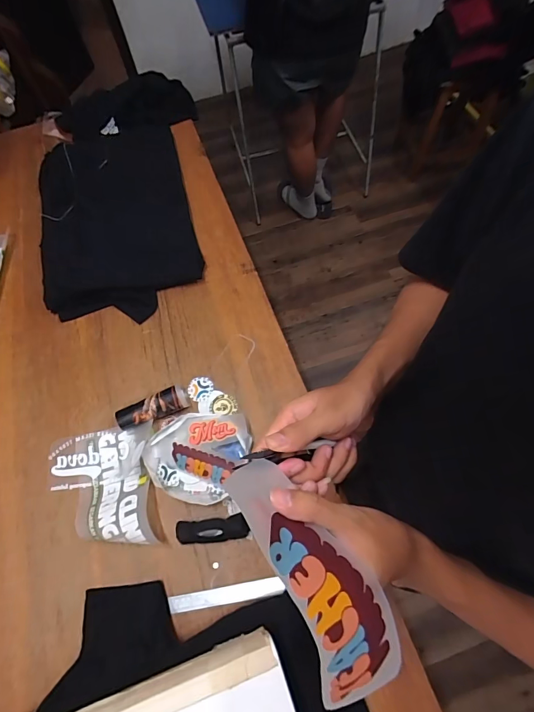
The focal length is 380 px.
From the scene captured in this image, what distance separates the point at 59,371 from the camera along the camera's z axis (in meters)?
0.844

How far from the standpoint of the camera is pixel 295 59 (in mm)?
1255

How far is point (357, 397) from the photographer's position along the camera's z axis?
333 mm

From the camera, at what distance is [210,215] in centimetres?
100.9

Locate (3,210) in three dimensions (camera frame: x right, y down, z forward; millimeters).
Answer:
(-730, -404, 1052)

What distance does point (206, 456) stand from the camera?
0.717 m

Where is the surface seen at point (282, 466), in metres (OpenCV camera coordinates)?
(0.012, 0.087, 0.298)

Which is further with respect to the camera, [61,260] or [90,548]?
[61,260]

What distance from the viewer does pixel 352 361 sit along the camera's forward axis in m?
1.700

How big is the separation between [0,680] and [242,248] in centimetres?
97.0

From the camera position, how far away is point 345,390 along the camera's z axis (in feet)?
1.104

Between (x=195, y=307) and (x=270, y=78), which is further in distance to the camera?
(x=270, y=78)

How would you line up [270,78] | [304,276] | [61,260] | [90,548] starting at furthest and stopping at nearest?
[304,276]
[270,78]
[61,260]
[90,548]

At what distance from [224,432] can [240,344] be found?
0.702ft

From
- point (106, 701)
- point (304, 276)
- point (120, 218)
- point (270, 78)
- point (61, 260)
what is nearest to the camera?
point (106, 701)

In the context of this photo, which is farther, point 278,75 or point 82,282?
point 278,75

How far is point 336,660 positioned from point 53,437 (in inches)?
29.28

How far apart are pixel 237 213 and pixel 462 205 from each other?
1.811 m

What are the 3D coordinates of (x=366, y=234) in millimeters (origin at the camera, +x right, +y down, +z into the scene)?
(518, -634, 1981)

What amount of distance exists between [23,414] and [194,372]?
37.3cm

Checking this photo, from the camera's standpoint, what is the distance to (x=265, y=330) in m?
0.868

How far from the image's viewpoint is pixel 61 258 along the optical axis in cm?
85.1

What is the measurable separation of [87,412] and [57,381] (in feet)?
0.339
